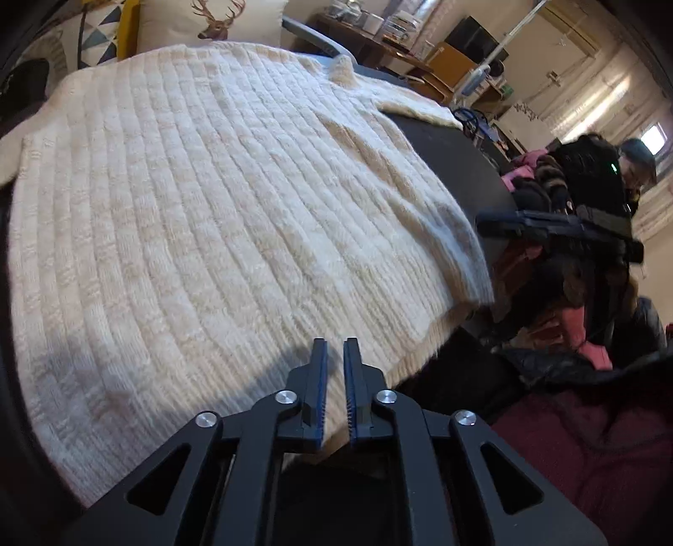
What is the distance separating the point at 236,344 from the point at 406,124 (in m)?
0.433

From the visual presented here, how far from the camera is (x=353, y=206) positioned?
192 mm

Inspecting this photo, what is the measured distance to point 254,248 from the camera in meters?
0.142

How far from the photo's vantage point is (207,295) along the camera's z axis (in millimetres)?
119

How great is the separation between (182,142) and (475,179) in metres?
0.464

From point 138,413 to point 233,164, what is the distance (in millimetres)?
167

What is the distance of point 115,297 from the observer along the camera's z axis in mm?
96

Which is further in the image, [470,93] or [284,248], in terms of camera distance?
[470,93]

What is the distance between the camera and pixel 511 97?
64.78 inches

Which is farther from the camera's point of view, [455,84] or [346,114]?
[455,84]

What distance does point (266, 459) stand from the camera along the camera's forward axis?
52 mm

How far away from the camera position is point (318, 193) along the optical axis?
0.604 ft

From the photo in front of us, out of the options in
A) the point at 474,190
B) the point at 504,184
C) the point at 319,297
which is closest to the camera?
the point at 319,297

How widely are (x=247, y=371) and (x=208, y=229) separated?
0.081 m

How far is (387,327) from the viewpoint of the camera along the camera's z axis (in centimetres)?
15.4

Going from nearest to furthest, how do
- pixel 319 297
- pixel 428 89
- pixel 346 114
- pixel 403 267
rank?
pixel 319 297, pixel 403 267, pixel 346 114, pixel 428 89

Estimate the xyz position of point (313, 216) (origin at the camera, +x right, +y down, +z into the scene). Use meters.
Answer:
(-0.012, -0.045, 0.171)

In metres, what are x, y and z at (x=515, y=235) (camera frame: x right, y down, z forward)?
(0.160, -0.041, 0.182)

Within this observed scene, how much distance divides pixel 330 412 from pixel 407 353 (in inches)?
2.51

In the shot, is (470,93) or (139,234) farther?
(470,93)

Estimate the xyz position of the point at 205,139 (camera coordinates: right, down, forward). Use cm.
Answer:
(-9.9, -11.2, 16.3)

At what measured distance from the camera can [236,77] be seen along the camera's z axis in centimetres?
22.4

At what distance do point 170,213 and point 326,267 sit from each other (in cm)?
10.1
